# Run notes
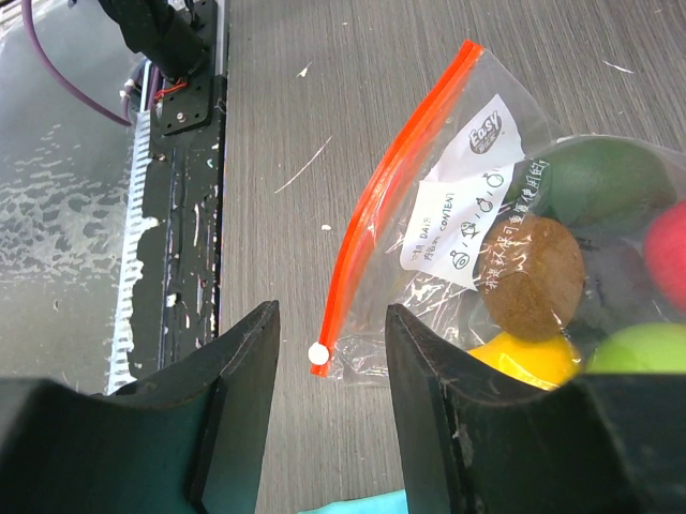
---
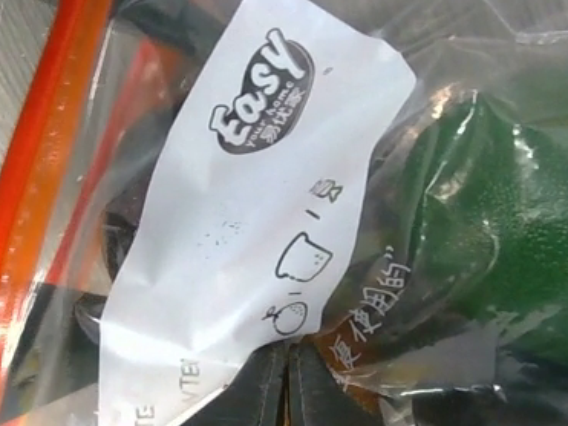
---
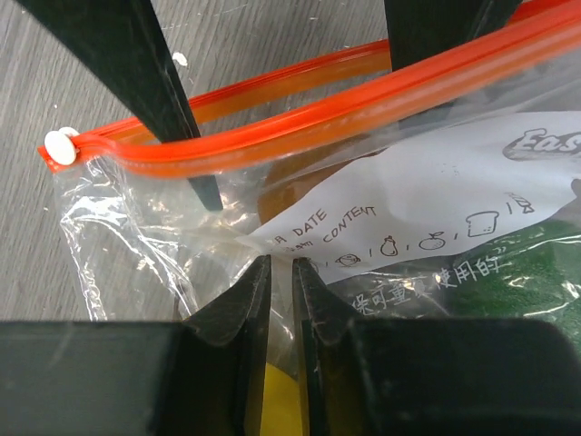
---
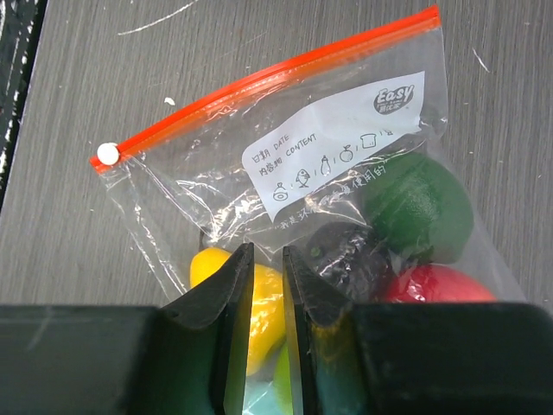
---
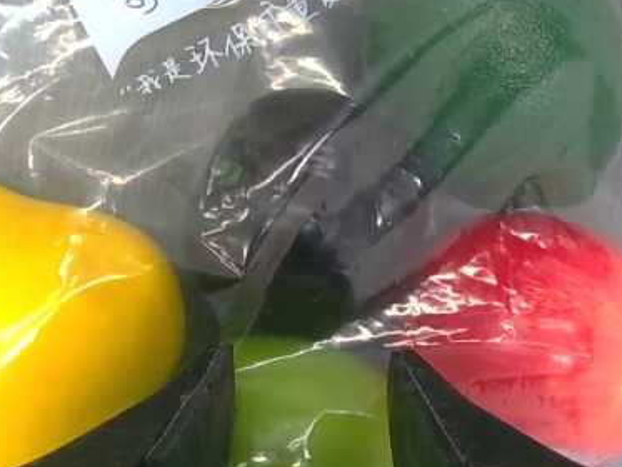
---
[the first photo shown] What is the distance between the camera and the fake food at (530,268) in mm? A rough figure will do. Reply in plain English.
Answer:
The fake food at (530,268) has a depth from the camera of 223 millimetres.
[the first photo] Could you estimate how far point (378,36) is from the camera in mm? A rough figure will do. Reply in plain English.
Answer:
Looking through the camera, point (378,36) is about 433 millimetres away.
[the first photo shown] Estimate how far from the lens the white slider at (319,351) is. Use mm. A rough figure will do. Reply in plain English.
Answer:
From where the picture was taken, the white slider at (319,351) is about 312 millimetres away.
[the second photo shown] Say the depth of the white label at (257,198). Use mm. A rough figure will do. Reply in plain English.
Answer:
From the lens, the white label at (257,198) is about 120 millimetres away.
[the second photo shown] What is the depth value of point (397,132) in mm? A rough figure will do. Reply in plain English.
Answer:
Looking through the camera, point (397,132) is about 125 millimetres away.
